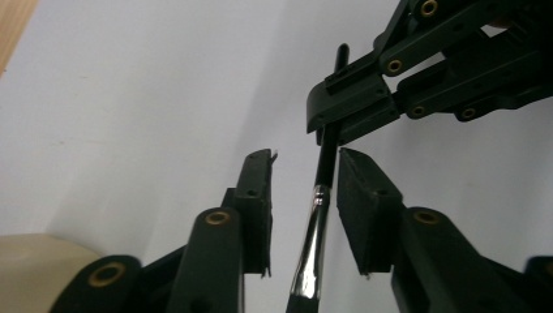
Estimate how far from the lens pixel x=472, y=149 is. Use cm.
19.9cm.
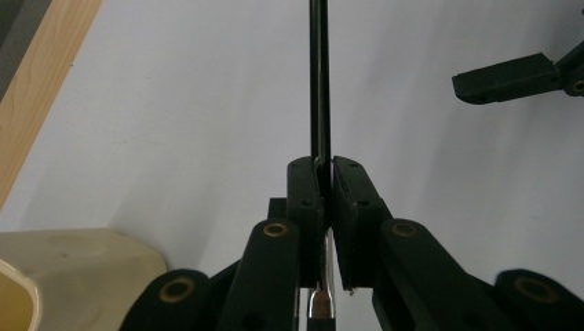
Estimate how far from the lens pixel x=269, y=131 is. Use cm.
25.0cm.
